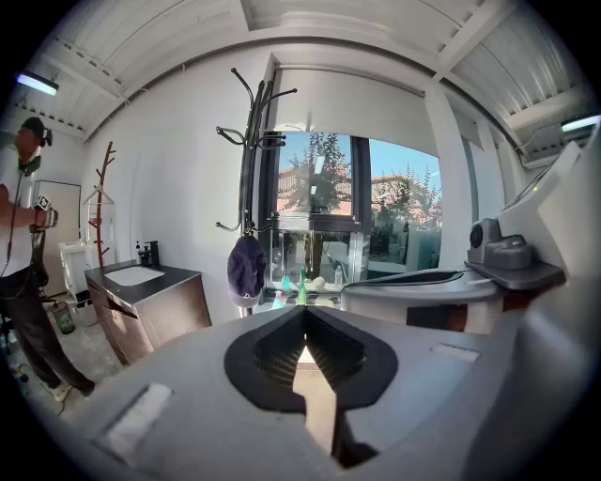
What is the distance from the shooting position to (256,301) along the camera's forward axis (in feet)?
1.48

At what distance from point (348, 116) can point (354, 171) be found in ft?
1.46

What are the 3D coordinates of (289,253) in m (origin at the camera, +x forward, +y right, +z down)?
(1.165, -0.103, 0.119)

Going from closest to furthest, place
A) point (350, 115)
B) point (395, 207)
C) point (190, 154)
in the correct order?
point (190, 154) → point (350, 115) → point (395, 207)

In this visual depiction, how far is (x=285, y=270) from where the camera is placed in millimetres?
1180

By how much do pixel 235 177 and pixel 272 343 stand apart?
2.777 feet

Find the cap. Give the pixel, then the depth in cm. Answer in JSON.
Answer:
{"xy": [246, 269], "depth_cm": 39.4}

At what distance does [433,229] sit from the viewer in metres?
1.07

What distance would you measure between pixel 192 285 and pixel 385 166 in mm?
1587

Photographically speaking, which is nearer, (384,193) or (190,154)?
(190,154)

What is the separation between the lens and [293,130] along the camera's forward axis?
2.866 feet

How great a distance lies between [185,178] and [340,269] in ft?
4.38

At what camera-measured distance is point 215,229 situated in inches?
28.94

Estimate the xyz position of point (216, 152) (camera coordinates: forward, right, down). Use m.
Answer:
(0.708, -0.521, -0.525)

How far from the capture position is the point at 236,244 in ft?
1.28

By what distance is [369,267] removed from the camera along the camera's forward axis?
3.534 feet

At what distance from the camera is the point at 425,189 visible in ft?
3.33

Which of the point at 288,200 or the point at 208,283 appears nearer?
the point at 208,283
